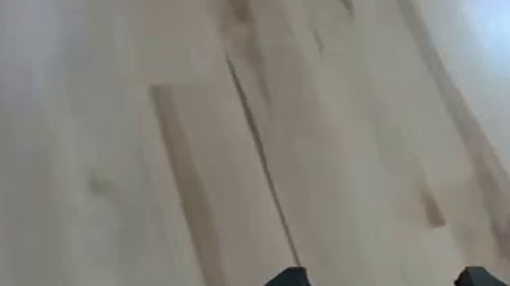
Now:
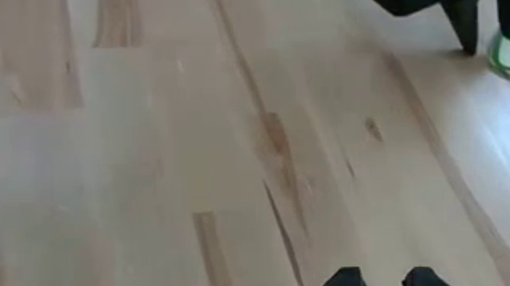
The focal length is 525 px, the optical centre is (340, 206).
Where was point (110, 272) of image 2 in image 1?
[63, 146]
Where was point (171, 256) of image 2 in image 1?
[127, 130]
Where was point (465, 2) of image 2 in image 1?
out of view
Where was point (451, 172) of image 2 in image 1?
[426, 47]
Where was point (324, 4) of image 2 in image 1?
out of view
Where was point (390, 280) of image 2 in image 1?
[356, 158]
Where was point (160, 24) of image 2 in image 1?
out of view
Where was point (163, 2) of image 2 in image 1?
out of view
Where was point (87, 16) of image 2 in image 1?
out of view
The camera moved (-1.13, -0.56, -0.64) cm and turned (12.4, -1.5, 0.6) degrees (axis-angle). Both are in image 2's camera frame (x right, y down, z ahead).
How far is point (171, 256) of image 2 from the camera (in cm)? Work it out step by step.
Match in image 1: (127, 130)
Lens distortion: small
Corrected for the turn = (127, 130) rotated by (-12.4, 1.5, -0.6) degrees = (144, 247)
Disparity in x = 144 - 171 = -27 px
Pixels from centre = 144 - 340 = -196 px
Depth = (focal length * move right - pixels from centre * move ahead) / disparity = (525 * (-1.13) - (-196) * (-0.64)) / (-27) = (-593.25 - 125.44) / (-27) = -718.69 / (-27) = 26.6 cm
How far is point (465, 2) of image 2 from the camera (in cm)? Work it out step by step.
Match in image 1: out of view, so can't triangulate
Depth by eye ~ 36.8 cm
